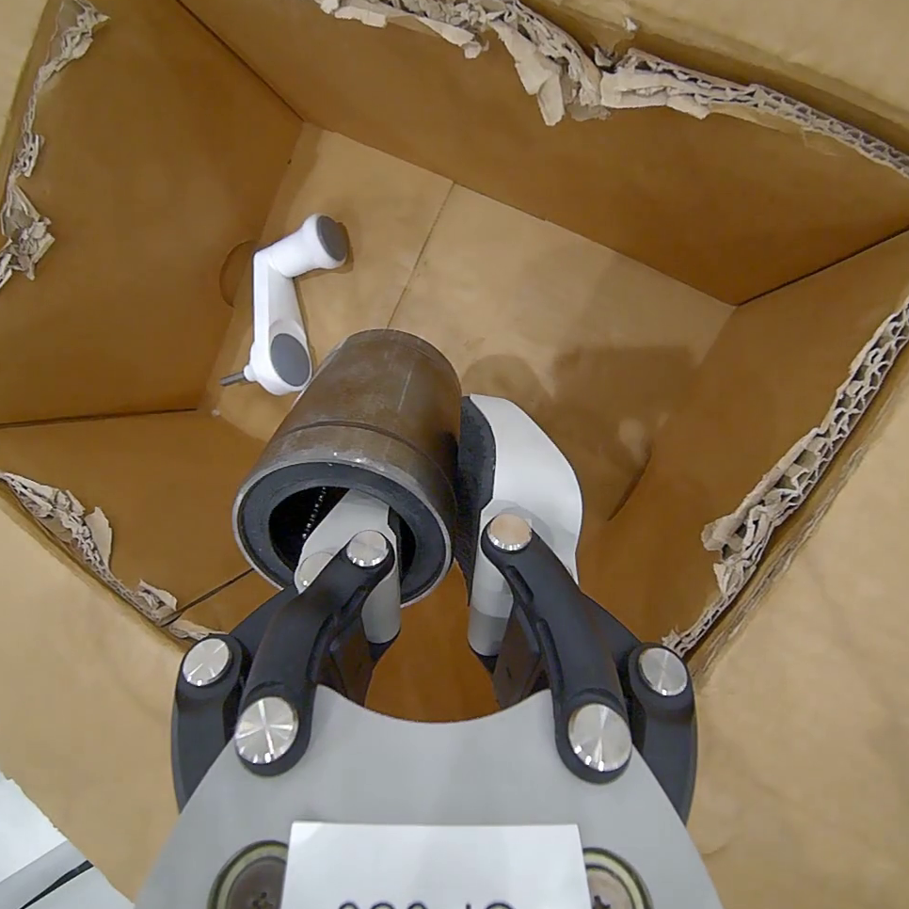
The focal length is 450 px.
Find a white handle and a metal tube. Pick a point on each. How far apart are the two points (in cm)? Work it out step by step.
White handle: pixel (278, 306), depth ≈ 28.5 cm
Metal tube: pixel (362, 412), depth ≈ 10.6 cm
Difference across the image ≈ 11.4 cm
Depth difference = 28.5 − 10.6 = 17.9 cm
Distance = √(difference across the image² + depth difference²) = √(11.4² + 17.9²) = 21.2 cm
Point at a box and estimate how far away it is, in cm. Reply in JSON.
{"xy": [722, 221], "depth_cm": 15.7}
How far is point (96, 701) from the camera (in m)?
0.17
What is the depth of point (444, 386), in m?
0.13
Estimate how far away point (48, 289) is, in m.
0.21
